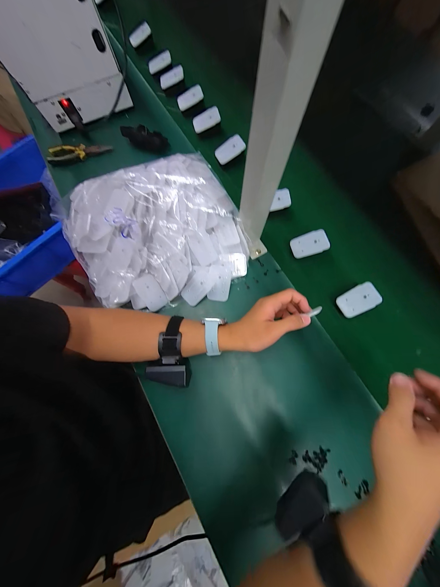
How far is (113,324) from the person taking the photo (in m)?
0.31

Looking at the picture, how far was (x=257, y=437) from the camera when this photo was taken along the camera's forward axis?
0.34 m

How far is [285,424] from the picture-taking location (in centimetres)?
35.2

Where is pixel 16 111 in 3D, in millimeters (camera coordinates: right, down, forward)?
(-908, -815, 875)

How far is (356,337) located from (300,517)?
0.29m

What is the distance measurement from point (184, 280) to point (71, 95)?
53.0 cm

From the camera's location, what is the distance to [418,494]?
0.573ft

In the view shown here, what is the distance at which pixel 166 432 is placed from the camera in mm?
335

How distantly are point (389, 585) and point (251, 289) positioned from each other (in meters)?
0.35

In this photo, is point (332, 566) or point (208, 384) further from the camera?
point (208, 384)

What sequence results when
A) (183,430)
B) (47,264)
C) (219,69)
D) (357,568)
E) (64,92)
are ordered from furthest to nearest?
(219,69), (47,264), (64,92), (183,430), (357,568)

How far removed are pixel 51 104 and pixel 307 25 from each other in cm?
58.2

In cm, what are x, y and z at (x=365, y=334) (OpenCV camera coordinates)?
(28.2, 7.9, 38.1)

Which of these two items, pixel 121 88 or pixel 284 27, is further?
pixel 121 88

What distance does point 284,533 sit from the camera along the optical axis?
8.44 inches

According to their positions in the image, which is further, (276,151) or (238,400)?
(238,400)

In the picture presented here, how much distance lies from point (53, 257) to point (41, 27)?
508 millimetres

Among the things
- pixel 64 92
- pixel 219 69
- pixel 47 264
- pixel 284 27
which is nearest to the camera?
pixel 284 27

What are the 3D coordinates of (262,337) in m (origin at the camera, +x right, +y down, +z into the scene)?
(0.063, 0.065, 0.289)

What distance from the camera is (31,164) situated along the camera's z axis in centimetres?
64.4

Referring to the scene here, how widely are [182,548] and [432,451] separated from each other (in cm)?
80.3

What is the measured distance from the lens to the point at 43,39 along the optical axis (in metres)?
0.38

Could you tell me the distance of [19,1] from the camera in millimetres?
336
